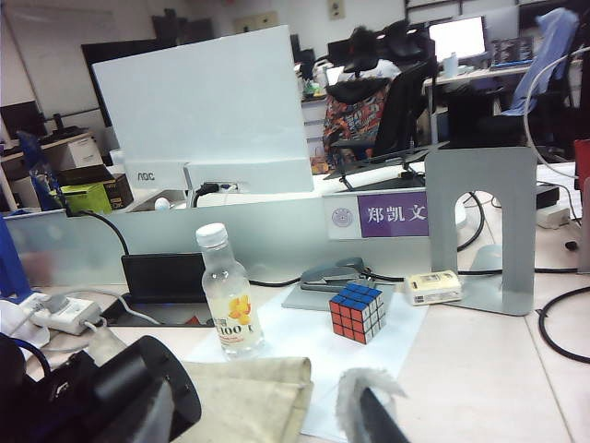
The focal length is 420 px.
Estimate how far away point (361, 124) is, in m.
2.839
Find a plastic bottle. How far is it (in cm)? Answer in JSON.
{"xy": [229, 305], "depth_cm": 58.1}
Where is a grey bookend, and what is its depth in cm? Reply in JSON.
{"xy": [484, 232], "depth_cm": 86.5}
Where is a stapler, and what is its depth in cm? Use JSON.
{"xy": [332, 275], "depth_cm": 73.6}
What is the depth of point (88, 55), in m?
4.590
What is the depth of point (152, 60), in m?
0.922
